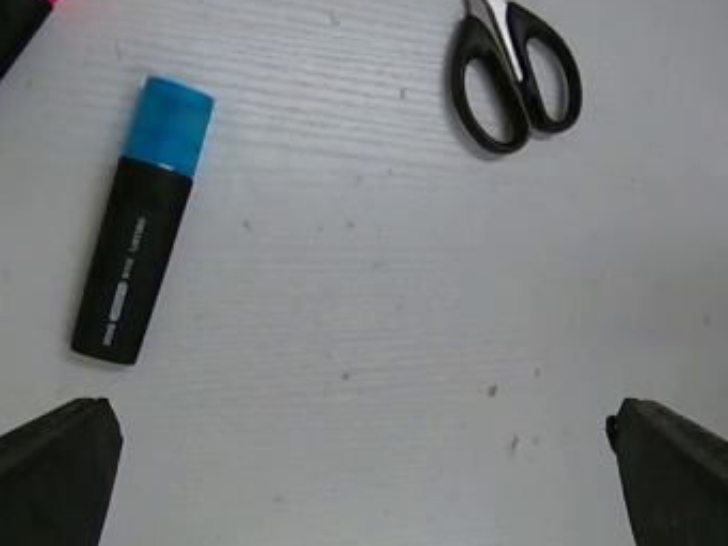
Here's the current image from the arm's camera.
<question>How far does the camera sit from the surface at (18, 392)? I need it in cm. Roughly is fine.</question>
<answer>The surface at (18, 392) sits about 30 cm away.</answer>
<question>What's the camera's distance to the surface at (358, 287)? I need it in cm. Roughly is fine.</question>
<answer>Looks like 35 cm.</answer>
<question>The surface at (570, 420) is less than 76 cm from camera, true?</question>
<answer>yep</answer>
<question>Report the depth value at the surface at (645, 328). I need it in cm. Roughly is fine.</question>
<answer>The camera is 40 cm from the surface at (645, 328).</answer>
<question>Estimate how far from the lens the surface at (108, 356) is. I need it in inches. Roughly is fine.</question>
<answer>I'd say 12 in.</answer>
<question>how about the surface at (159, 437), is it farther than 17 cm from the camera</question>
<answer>yep</answer>
